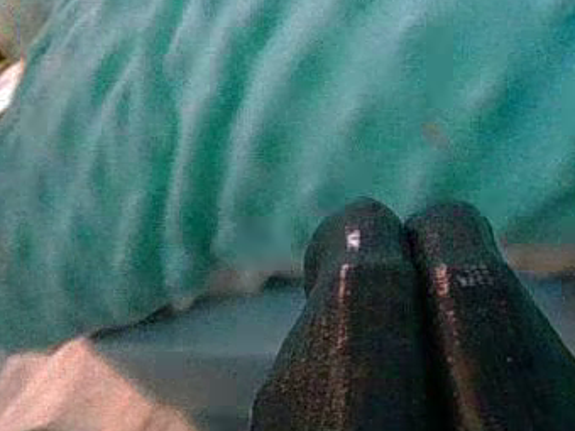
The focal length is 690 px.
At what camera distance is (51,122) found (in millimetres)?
212

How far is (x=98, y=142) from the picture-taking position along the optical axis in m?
0.195

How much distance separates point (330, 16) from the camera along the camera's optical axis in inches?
5.42

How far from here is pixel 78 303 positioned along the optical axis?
0.234 meters

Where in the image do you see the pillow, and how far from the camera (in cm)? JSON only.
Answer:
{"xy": [481, 4], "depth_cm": 11.5}

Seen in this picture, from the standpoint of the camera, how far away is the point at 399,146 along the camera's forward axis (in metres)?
0.129

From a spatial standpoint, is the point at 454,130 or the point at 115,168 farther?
the point at 115,168

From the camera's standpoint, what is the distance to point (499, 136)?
116 millimetres

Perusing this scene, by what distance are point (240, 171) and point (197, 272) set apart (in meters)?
0.047

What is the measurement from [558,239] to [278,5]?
0.078 meters

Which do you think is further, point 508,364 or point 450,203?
point 450,203

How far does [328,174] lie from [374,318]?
3.07 inches

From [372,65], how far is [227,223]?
0.061m

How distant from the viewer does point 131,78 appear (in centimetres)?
18.5

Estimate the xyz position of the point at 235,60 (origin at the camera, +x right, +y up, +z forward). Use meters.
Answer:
(-0.012, 0.036, 0.157)

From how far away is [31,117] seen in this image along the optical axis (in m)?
0.221

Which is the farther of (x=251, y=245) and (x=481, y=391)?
(x=251, y=245)

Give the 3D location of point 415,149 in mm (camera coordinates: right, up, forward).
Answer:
(24, 12, 127)
